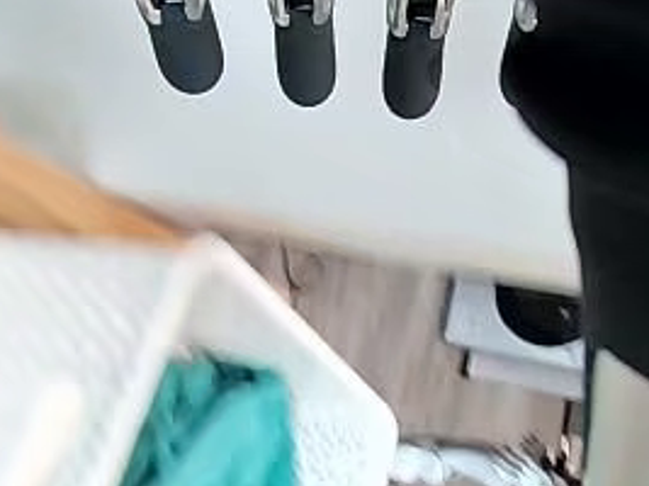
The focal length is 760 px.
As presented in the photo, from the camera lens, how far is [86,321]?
30.5cm

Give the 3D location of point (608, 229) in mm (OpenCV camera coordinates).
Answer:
(28, -1, 72)

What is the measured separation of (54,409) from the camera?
29.7cm

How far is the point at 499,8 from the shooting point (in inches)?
13.31

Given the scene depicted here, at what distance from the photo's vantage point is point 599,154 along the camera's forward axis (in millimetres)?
66

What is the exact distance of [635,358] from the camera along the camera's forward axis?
7.5 centimetres

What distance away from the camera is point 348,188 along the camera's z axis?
356 mm

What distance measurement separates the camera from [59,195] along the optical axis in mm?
367

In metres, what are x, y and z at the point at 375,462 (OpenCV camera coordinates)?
(0.036, 0.156, 0.538)

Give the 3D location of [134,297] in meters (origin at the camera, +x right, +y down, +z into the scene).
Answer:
(-0.072, 0.021, 0.299)

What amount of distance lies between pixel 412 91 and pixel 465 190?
0.588ft

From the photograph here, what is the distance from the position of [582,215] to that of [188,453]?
0.377 m

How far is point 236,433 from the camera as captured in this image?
44.2cm

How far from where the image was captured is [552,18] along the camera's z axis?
0.065 meters
